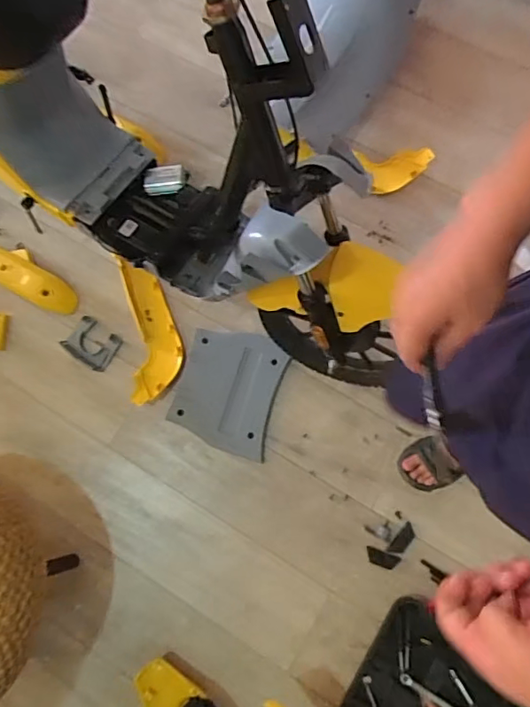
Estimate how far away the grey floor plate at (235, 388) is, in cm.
132.3
